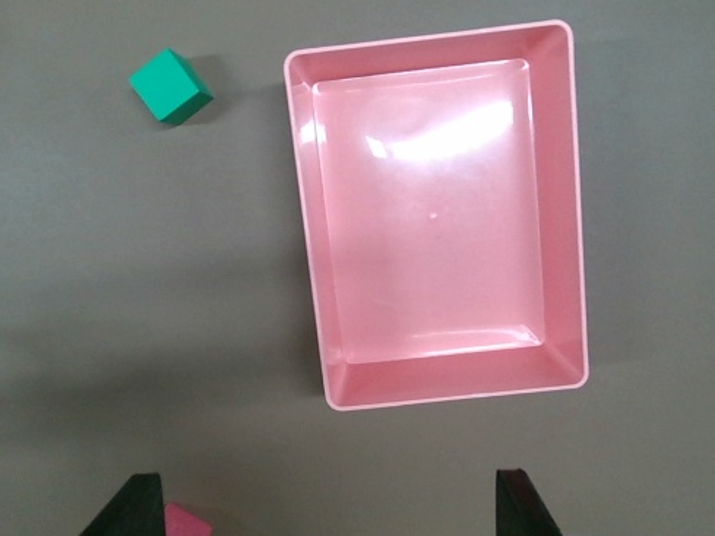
What's the distance to pixel (170, 459) from the camera position? I need it in m. Format: JSON Answer: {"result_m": 0.644}
In this picture, how far from the camera is pixel (376, 21)? I need it in m. Format: JSON Answer: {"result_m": 0.558}
Out of pixel (43, 342) and the pink bin @ (562, 212), which one is the farther away? Format: JSON Answer: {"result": "pixel (43, 342)"}
Tell me the distance from the camera to pixel (690, 371). I need it in m. Format: JSON Answer: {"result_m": 0.603}
distance from pixel (376, 21) to the pink bin @ (562, 212)? I need it in m. Format: JSON Answer: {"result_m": 0.260}
Looking at this photo, what's the depth of pixel (530, 247)? I need it in m. Format: JSON Answer: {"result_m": 0.588}
Depth estimate for pixel (376, 501), please. I need it in m. Format: JSON Answer: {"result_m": 0.643}
Between pixel (690, 371) and pixel (376, 501), what's the distance? I need it in m. Format: JSON Answer: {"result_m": 0.376}
